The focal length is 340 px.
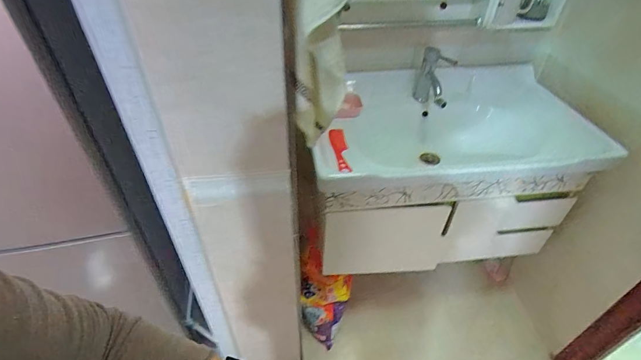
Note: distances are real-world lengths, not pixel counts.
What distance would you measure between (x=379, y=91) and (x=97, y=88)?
0.852 m

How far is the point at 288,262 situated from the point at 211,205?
0.268m

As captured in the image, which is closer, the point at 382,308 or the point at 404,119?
the point at 404,119

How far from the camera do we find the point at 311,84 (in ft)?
1.817

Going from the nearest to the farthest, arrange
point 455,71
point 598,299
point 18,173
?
point 18,173, point 455,71, point 598,299

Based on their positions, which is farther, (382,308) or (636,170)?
(382,308)

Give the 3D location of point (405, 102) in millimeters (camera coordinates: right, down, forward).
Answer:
(296, -270, 1203)

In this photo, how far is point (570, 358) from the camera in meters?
1.207

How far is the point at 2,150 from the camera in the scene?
25.69 inches

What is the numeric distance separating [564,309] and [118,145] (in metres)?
1.611

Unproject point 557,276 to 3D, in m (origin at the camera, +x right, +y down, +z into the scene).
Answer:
(0.948, 0.385, 1.390)

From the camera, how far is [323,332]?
1335 millimetres

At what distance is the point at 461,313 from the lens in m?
1.496

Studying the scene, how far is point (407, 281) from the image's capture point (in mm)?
1572

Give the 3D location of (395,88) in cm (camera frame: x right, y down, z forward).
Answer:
(25.9, -31.4, 118.3)

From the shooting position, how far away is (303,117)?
0.577m

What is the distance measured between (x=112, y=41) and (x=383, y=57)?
80.3cm

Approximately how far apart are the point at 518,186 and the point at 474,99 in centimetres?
33.5

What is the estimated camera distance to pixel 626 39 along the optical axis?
1072 millimetres

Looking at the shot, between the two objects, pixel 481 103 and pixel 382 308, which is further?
pixel 382 308

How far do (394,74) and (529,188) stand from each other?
538mm

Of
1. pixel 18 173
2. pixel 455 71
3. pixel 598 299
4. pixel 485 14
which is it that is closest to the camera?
pixel 18 173

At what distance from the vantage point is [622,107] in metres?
1.167
